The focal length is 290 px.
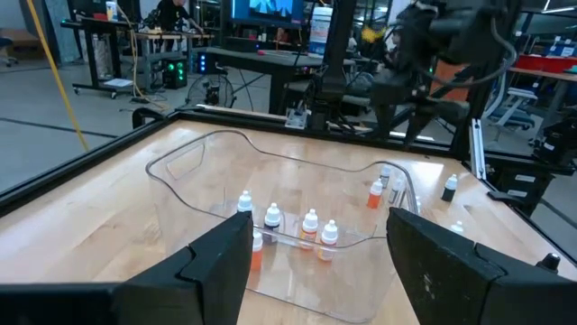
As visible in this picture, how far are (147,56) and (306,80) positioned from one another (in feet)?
10.682

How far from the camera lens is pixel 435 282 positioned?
7.6 centimetres

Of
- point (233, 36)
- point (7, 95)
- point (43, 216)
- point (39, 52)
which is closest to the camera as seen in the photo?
point (43, 216)

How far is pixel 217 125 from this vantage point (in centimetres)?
73.7

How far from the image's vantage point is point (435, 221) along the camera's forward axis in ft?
1.486

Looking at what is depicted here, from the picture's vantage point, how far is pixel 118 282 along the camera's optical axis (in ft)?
0.931

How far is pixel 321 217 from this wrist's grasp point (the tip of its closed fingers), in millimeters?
336

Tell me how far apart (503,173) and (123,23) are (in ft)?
13.539

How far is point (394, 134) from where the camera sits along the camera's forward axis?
2.593 ft

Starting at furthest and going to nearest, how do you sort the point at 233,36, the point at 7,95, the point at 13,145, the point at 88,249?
the point at 7,95
the point at 13,145
the point at 233,36
the point at 88,249

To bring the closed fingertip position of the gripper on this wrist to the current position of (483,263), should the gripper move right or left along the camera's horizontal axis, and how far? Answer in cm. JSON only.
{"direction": "right", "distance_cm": 3.2}

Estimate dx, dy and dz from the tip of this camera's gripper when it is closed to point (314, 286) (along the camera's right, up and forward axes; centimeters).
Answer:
(1.2, -9.5, 16.5)

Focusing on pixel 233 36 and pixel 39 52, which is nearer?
pixel 233 36

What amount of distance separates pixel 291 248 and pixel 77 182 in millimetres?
369

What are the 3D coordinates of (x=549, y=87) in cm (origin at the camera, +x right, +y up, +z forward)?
(327.9, 99.7, 366.3)

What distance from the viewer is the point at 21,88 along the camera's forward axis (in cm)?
366.6

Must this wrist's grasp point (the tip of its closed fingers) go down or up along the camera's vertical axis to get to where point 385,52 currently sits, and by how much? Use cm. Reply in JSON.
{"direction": "up", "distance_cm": 18.7}

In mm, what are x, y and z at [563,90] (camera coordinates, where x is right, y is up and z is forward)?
(3198, 882, 3397)

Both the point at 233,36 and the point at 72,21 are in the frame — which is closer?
the point at 233,36

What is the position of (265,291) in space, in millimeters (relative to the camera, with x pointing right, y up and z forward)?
(-26, -126, 293)

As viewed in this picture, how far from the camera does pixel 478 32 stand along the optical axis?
13.46 inches

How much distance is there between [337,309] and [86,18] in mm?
4380

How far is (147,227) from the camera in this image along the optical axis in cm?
36.5

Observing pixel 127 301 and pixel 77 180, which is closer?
pixel 127 301

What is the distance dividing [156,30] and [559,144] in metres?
4.091

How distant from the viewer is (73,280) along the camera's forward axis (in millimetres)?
280

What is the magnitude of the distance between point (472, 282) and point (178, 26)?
447.5 cm
